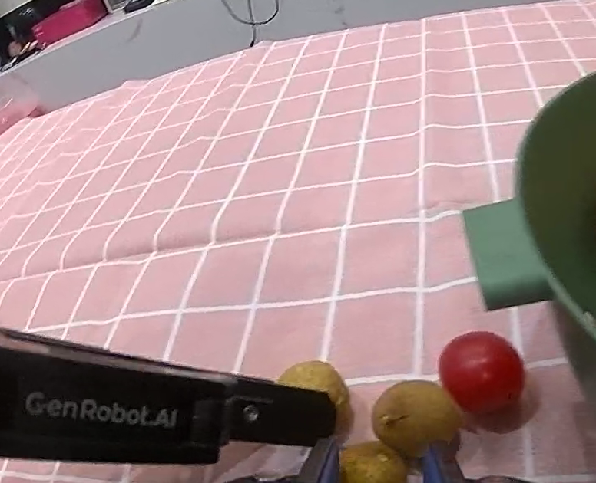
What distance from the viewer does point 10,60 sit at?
6.692 feet

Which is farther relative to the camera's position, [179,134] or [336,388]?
[179,134]

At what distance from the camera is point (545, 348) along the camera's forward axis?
0.628ft

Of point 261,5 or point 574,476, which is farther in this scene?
point 261,5

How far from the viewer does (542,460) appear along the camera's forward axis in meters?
0.159

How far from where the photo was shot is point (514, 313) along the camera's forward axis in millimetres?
209

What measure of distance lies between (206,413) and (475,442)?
10.3 cm

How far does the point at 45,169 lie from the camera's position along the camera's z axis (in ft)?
1.702

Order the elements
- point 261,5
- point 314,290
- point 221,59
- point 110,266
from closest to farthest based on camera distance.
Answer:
point 314,290 → point 110,266 → point 221,59 → point 261,5

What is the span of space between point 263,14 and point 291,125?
1377 millimetres

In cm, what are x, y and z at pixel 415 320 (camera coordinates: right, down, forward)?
(4.7, 3.1, 22.5)

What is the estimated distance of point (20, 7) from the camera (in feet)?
6.503

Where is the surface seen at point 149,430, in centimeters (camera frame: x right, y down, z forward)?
(-2.9, 3.5, 10.3)

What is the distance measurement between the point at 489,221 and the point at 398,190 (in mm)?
165

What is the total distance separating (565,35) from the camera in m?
0.413

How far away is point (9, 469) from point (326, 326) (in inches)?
6.46

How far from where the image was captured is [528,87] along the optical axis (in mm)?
355

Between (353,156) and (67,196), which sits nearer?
(353,156)

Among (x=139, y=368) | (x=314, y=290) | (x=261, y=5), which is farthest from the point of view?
(x=261, y=5)

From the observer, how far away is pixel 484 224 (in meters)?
0.134

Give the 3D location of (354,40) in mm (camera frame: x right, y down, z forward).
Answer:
(47, -189, 513)

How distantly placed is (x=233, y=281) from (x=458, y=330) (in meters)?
0.116

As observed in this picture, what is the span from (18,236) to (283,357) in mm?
292
